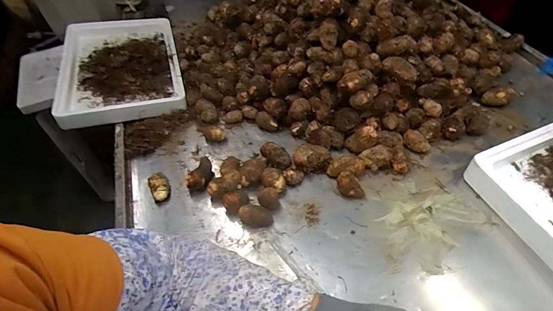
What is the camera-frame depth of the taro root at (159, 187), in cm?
69.4
